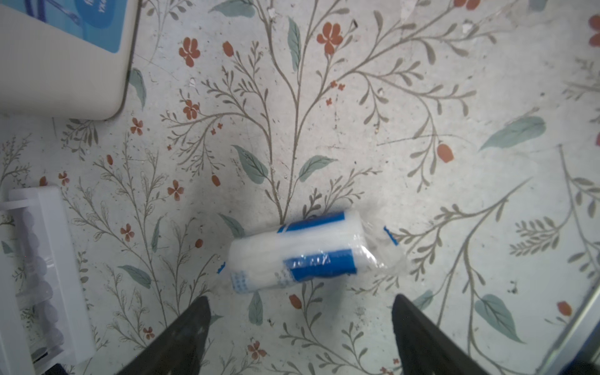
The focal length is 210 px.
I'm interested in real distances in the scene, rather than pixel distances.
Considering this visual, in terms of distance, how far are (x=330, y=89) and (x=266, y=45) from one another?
4.9cm

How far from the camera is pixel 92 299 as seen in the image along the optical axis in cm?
19.7

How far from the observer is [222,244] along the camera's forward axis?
16.0cm

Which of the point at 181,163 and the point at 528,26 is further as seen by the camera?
the point at 181,163

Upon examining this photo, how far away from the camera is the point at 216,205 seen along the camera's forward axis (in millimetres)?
156

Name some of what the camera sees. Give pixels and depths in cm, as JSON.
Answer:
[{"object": "flowered table", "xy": [422, 97], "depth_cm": 11.9}, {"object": "wrapped white-and-blue roll", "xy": [292, 253], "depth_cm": 11.9}]

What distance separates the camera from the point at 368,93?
125mm

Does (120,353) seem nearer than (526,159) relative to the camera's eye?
No

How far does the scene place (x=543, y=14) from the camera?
0.339 ft

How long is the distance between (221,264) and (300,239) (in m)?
0.079

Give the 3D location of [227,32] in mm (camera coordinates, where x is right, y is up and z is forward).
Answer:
(-48, 95, 138)

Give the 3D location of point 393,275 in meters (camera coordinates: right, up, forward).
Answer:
(0.060, -0.053, 0.136)

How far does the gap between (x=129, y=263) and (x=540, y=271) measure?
0.291 meters

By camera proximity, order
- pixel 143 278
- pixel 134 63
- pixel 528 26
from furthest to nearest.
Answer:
1. pixel 143 278
2. pixel 134 63
3. pixel 528 26

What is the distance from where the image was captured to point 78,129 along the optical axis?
17.4cm

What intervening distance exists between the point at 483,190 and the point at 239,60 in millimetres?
166

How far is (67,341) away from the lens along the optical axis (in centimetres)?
19.3

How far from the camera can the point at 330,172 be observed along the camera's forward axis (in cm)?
13.5
